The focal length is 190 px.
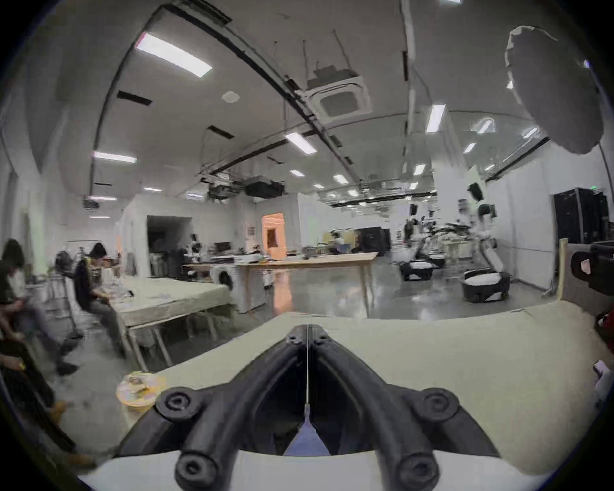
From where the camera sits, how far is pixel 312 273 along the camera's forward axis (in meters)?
6.180

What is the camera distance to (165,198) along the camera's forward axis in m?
5.334

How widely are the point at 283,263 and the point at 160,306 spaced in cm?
135.8

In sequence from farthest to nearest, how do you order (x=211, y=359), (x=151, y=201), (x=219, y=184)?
(x=219, y=184)
(x=151, y=201)
(x=211, y=359)

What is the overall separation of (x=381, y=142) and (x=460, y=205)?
4.213m

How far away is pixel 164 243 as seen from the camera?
5846mm

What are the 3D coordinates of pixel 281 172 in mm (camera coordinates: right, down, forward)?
(-1254, -3621, 8643)

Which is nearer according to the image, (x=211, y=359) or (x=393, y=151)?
(x=211, y=359)

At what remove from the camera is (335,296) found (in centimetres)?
321.9

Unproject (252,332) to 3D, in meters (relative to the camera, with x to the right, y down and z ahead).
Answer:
(-0.317, 0.508, 0.977)

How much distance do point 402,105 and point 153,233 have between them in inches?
389.71

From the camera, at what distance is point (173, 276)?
540.1 centimetres

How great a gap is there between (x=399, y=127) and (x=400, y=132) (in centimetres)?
30.4

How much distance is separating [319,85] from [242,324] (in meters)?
3.636

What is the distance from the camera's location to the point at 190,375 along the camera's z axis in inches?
20.53

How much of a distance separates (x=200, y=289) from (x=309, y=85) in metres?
3.319

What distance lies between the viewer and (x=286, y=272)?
653.8 cm

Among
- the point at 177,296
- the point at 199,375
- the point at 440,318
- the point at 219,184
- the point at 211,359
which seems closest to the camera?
the point at 199,375

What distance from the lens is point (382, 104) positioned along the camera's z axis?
447.1 centimetres

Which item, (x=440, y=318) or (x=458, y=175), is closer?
(x=440, y=318)

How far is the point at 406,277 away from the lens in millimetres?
3330

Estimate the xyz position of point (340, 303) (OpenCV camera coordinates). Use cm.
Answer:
(52.2, 91.3, 279.4)

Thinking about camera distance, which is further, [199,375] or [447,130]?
[447,130]
